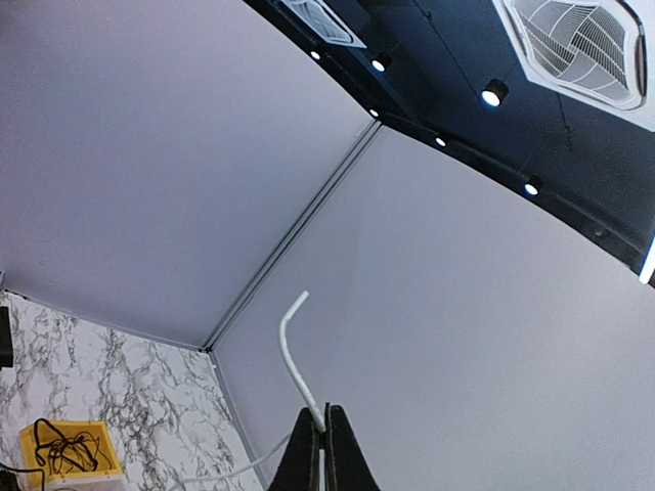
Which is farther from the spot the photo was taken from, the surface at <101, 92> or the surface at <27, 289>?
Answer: the surface at <27, 289>
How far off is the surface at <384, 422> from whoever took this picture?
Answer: ~67.2 centimetres
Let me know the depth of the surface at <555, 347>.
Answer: ~51.0 centimetres
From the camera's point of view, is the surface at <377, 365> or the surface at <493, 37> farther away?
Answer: the surface at <493, 37>
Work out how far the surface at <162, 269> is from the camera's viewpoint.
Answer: ~96.2 centimetres
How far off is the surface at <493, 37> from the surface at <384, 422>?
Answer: ~365.0 centimetres
